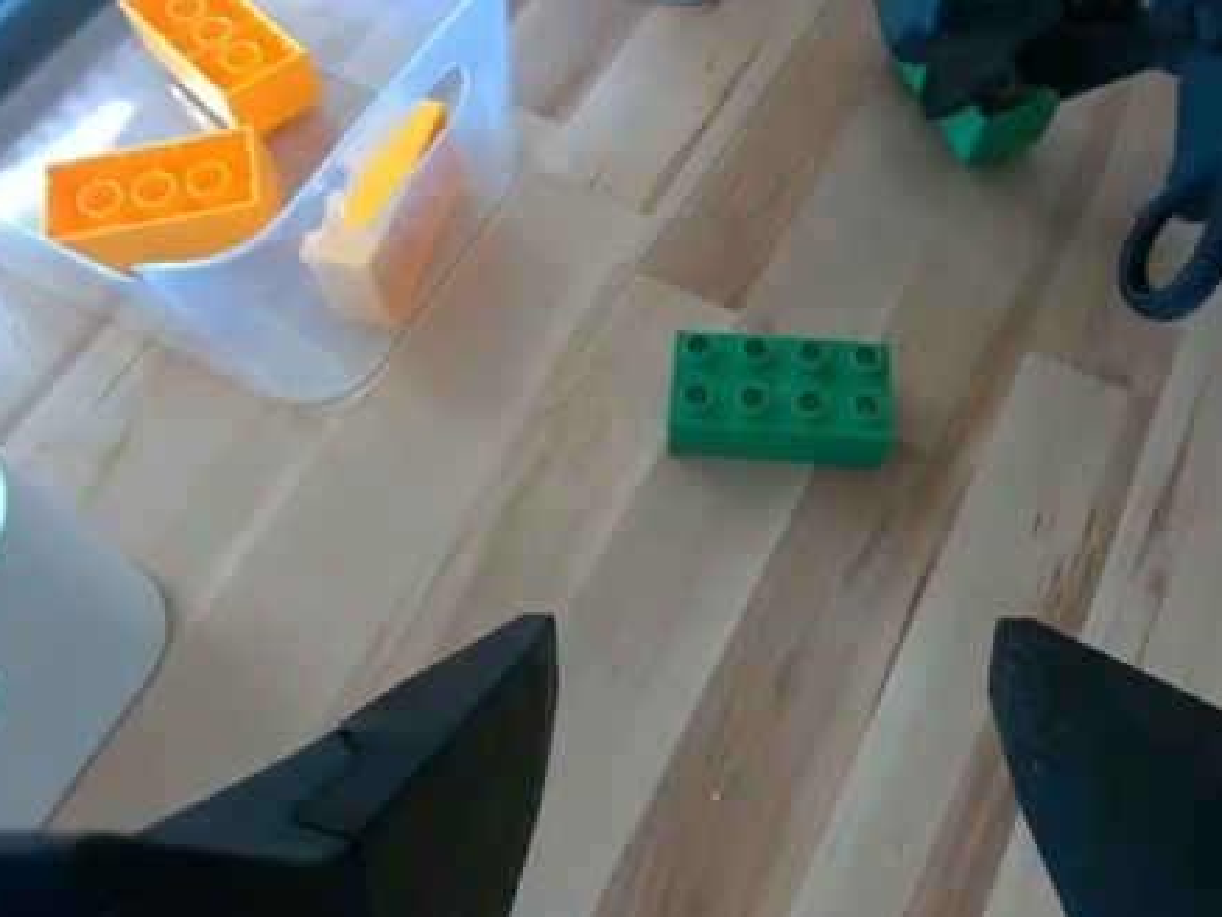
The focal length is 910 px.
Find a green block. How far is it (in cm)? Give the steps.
Pixel: (778, 398)
Opposite edges: (673, 392), (890, 405)
Apparent size = sqrt((890 - 673)^2 + (405 - 392)^2) = 217 px
Actual size: about 6.2 cm
Depth = focal length * actual size / apparent size = 910 * 6.2 / 217 = 26.0 cm
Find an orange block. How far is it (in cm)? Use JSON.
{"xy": [213, 40], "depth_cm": 30.5}
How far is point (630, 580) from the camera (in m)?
0.26
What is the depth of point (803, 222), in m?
0.31
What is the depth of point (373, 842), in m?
0.06
